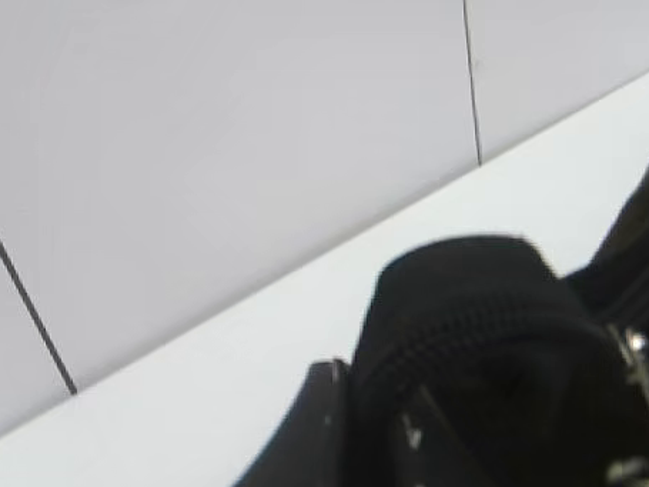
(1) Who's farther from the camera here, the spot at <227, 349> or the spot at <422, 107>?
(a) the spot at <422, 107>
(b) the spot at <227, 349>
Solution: (a)
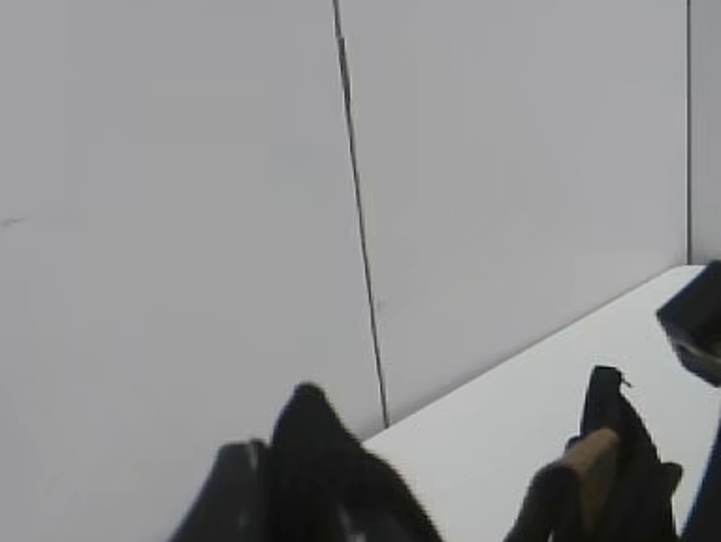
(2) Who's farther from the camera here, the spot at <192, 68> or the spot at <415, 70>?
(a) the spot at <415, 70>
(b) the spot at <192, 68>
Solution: (a)
